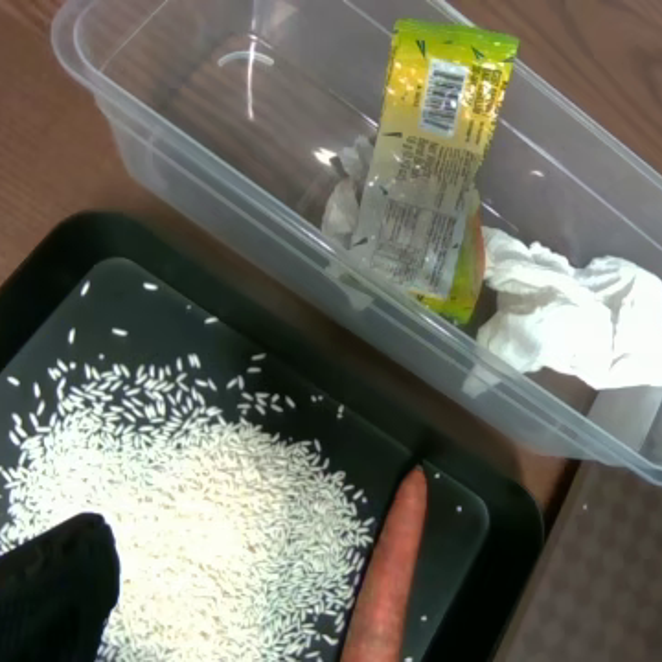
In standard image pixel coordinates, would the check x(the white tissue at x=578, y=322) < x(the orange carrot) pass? No.
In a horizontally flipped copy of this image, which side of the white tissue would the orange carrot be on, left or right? Right.
